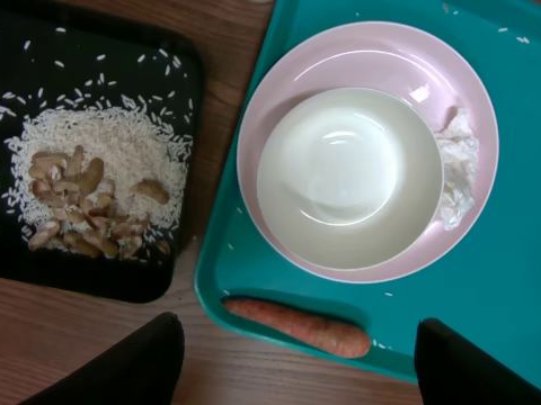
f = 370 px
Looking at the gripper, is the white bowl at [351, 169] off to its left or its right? Going by the photo, right.
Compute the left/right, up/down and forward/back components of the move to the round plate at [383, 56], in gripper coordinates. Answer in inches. You'd move 2.3 in to the right, 2.0 in up and 8.0 in forward.
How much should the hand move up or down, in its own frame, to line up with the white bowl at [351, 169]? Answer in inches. The TCP, moving up or down in the gripper's frame to center on the white bowl at [351, 169], needs to go 1.0 in down.
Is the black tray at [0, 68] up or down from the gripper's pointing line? To aim directly at the black tray at [0, 68], the end effector must shift, in its own frame, up.
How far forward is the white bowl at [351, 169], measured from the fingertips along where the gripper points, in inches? Around 7.4 in forward.
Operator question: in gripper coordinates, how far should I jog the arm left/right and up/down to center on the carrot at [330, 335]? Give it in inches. In the gripper's own frame, pointing the fingers straight at the carrot at [330, 335] calls for a shift of 1.0 in to the right and 6.0 in down.
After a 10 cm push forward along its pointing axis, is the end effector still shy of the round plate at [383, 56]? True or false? True
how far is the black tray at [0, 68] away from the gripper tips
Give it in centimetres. About 29.4 cm.
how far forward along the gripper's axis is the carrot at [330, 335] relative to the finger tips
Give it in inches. Approx. 5.7 in.
